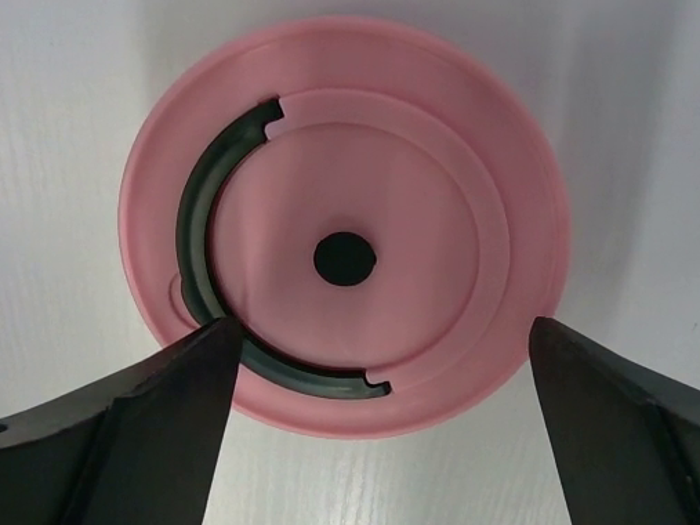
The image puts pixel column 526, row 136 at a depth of 12.3 cm.
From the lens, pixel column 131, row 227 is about 13.8 cm away.
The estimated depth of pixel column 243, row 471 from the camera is 20.5 cm.
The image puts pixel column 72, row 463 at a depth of 7.3 cm.
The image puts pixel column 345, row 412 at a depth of 15.3 cm.
